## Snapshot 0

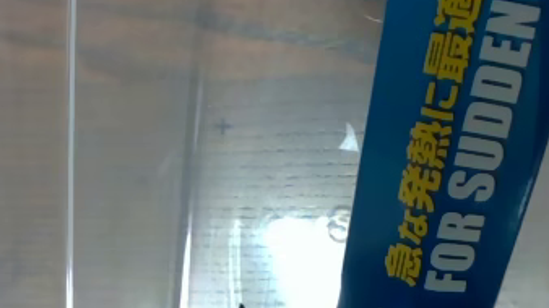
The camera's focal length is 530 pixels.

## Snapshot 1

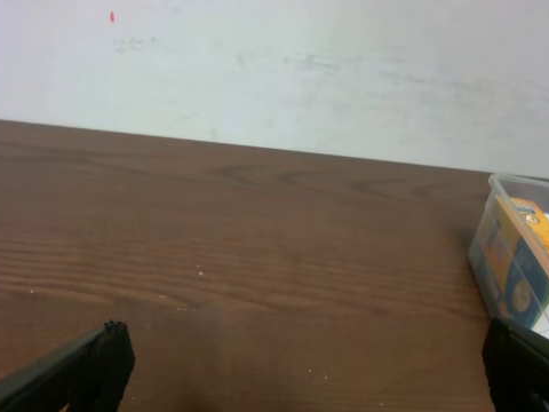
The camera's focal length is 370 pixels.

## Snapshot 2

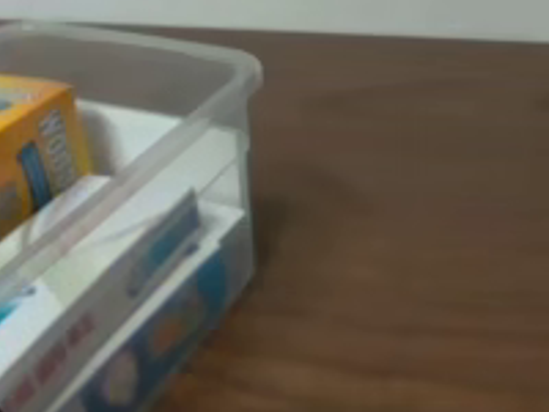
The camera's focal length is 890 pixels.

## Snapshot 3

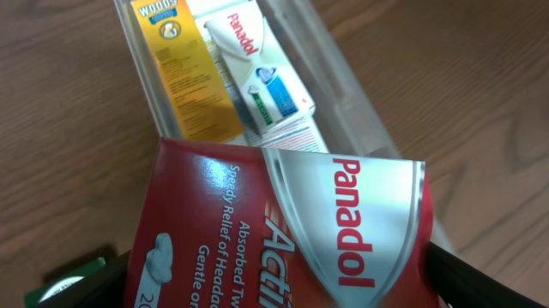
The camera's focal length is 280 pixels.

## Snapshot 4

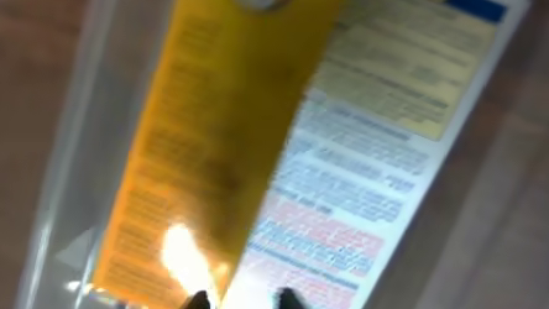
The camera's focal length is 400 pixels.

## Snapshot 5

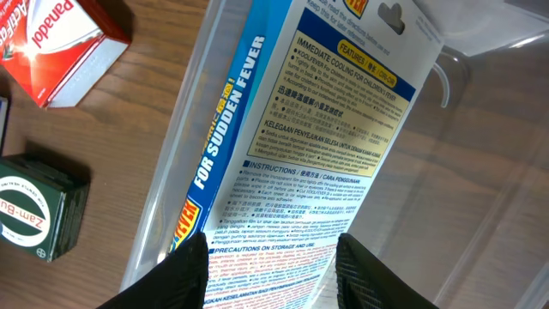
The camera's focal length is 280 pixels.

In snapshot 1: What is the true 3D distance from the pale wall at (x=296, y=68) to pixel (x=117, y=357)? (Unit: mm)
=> approx. 515 mm
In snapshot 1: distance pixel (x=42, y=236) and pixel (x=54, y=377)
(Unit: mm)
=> approx. 351 mm
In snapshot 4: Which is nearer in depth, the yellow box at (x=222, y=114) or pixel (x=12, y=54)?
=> the yellow box at (x=222, y=114)
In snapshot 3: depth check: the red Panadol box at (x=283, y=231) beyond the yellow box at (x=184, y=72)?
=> nope
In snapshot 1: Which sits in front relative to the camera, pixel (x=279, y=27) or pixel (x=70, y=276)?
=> pixel (x=70, y=276)
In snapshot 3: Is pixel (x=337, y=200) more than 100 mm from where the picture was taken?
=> nope
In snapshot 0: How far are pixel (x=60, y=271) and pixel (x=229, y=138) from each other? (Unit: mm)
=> approx. 93 mm
